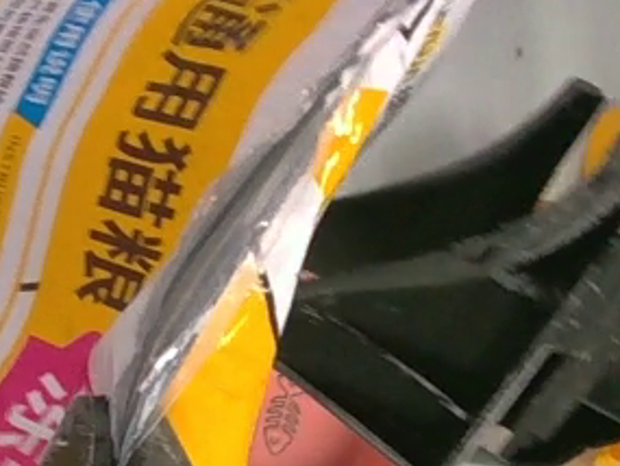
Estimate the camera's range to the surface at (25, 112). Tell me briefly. 17.6 centimeters.
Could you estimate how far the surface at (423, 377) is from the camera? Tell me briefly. 26.7 centimeters.
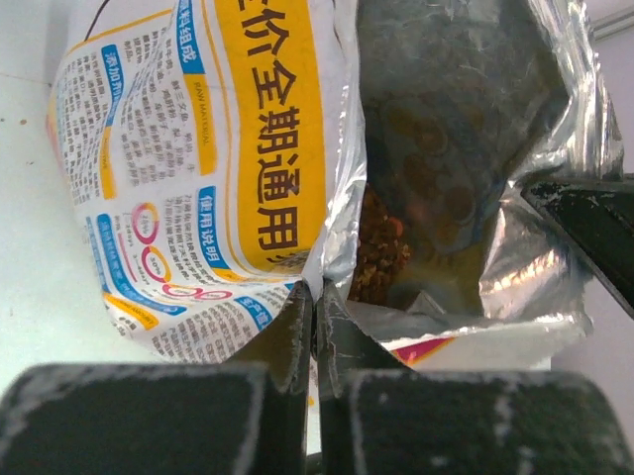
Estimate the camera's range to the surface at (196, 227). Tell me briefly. 17.3 centimeters.
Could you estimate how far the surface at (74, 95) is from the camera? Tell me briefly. 21.1 centimeters.
